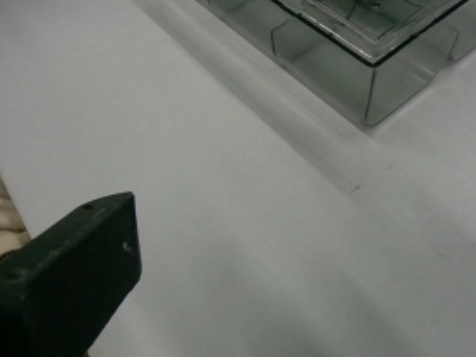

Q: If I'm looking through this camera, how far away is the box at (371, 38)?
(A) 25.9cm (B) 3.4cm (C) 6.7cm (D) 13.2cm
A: (D)
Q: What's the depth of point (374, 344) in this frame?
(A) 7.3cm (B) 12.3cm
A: (B)
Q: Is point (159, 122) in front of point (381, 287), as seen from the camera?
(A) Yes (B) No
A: (B)
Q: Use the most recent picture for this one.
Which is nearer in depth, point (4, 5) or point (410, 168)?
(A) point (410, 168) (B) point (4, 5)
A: (A)
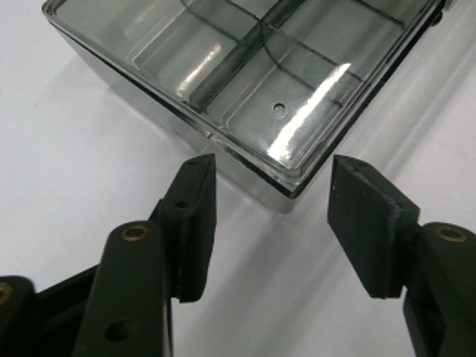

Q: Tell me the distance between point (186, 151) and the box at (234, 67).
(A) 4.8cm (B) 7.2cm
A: (A)
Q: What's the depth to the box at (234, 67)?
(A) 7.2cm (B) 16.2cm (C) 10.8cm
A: (B)
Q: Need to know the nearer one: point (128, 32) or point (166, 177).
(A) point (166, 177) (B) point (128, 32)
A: (A)
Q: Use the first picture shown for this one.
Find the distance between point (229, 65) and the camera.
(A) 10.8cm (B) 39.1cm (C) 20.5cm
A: (C)
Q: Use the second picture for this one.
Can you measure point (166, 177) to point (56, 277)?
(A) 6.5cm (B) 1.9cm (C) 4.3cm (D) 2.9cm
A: (A)
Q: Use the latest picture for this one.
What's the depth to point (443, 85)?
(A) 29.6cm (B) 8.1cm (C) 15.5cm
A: (C)
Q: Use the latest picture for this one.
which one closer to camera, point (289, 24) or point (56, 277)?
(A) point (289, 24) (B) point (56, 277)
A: (B)
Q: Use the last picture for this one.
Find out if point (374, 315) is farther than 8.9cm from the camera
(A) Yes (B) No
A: (A)
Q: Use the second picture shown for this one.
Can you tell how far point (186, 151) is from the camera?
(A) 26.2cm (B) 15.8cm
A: (B)
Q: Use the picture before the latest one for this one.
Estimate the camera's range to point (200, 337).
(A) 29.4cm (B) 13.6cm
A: (B)
